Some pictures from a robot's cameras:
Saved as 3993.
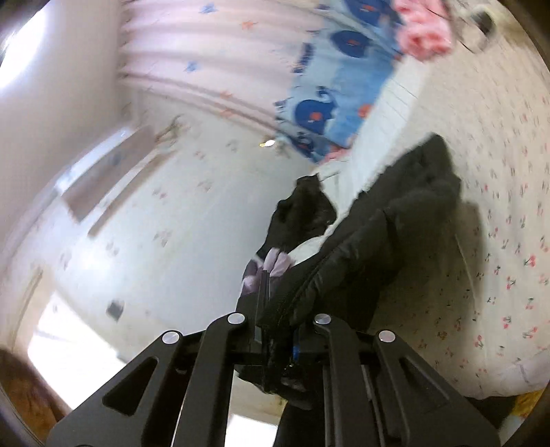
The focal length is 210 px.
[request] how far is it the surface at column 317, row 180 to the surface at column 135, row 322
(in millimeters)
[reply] approx. 1365 mm
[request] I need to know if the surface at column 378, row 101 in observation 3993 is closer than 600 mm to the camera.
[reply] no
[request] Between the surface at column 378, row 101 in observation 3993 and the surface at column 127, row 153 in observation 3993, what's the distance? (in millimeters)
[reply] approx. 1753 mm
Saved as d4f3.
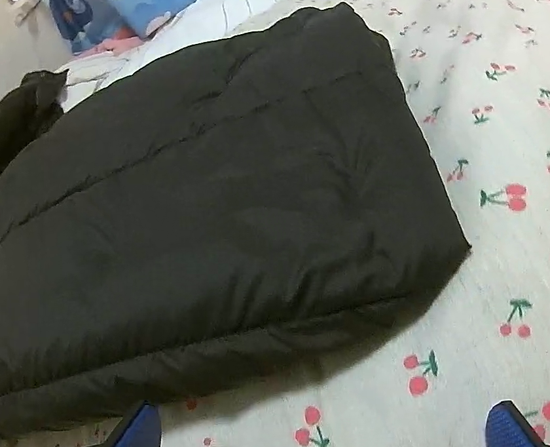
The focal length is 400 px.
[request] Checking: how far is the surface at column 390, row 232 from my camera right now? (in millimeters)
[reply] approx. 132 mm
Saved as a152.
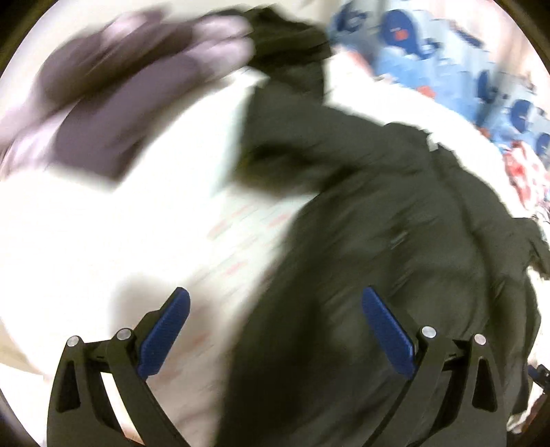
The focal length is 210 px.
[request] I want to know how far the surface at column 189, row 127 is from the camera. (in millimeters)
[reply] approx. 223 mm
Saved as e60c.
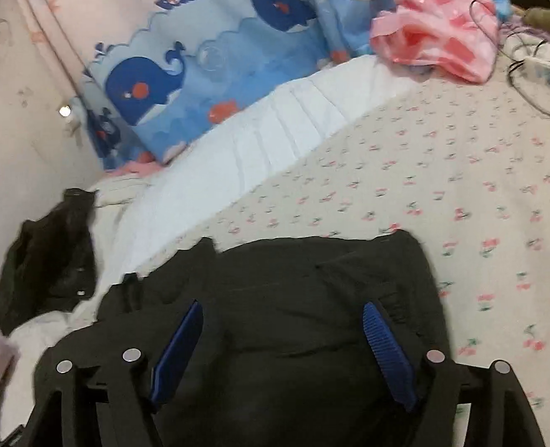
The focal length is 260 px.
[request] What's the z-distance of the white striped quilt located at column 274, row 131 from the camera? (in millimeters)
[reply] approx. 487 mm
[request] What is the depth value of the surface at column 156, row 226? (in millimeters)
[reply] approx. 515 mm
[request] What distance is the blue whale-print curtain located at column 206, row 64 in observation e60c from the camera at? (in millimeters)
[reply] approx. 666 mm
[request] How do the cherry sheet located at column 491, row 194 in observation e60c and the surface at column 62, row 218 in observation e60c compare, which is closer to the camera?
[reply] the cherry sheet located at column 491, row 194 in observation e60c
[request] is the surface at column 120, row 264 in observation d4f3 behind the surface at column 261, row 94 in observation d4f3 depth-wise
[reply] no
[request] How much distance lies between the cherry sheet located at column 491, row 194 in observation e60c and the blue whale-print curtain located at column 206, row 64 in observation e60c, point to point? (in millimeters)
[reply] approx. 793 mm
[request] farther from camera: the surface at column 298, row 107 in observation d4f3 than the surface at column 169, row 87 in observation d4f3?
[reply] no
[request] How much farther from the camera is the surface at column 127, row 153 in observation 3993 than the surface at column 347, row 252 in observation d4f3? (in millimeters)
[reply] 1175 mm
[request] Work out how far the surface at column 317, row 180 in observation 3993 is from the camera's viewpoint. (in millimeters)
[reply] approx. 1229 mm
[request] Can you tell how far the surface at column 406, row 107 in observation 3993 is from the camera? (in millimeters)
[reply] approx. 628 mm
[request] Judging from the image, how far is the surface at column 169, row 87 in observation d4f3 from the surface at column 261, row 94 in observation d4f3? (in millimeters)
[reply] approx. 82 mm
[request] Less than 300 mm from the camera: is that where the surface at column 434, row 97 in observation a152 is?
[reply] no
